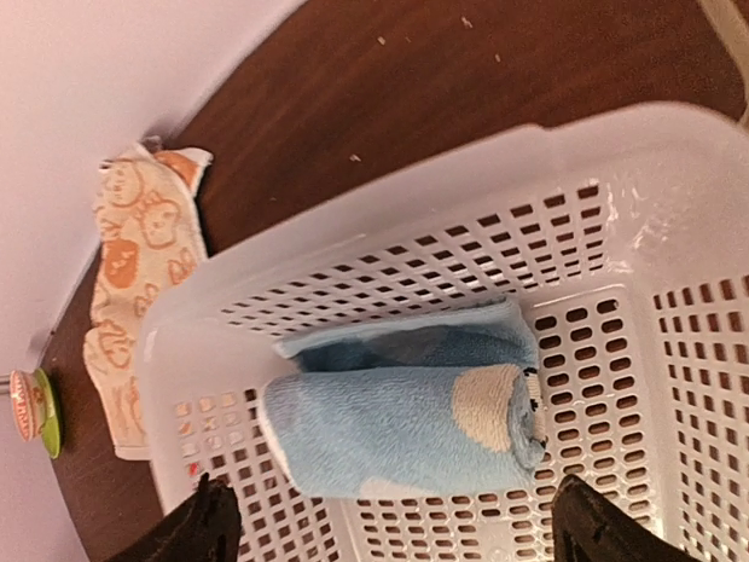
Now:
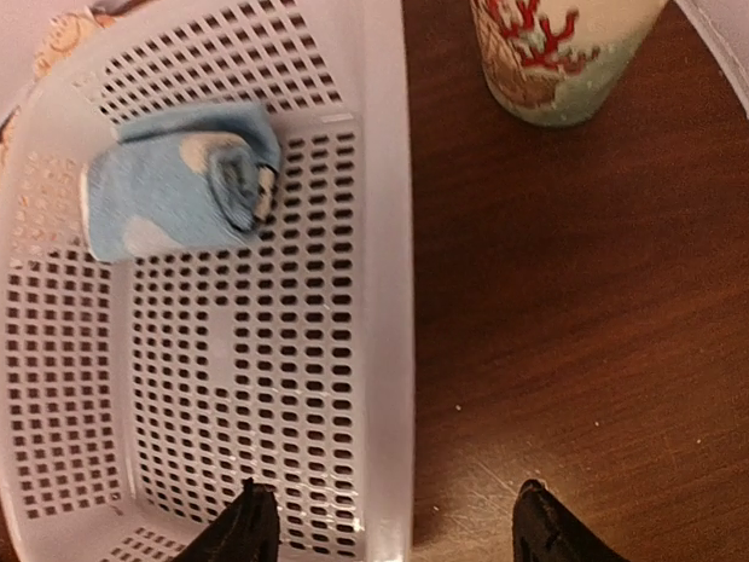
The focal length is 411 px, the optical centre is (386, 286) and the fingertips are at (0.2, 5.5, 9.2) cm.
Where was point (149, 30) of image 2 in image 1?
[342, 256]
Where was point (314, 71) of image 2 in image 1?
[584, 252]
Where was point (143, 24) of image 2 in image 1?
[332, 249]
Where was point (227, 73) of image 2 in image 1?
[462, 274]
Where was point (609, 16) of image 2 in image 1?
out of view
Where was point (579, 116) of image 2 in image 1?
out of view
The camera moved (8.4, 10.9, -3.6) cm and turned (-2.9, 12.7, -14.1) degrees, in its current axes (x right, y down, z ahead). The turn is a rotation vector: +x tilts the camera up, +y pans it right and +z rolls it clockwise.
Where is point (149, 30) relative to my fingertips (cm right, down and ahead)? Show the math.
Match in image 1: (342, 256)
Lens distortion: too large to triangulate
Depth ≈ 16.0 cm
Right of the camera ≈ -12.4 cm
Down from the camera ≈ -13.3 cm
Offset = (right, down, depth) − fingertips = (-12.4, -13.3, 16.0) − (0.2, 5.5, 9.2) = (-12.6, -18.8, 6.8) cm
Would closing now pinch that exact spot? no
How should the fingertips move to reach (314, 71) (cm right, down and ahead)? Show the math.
Match in image 1: (584, 252)
Lens distortion: too large to triangulate
Depth ≈ 19.6 cm
Right of the camera ≈ -3.8 cm
Down from the camera ≈ -11.4 cm
Offset = (right, down, depth) − fingertips = (-3.8, -11.4, 19.6) − (0.2, 5.5, 9.2) = (-4.0, -16.9, 10.4) cm
Would closing now pinch that exact spot? no
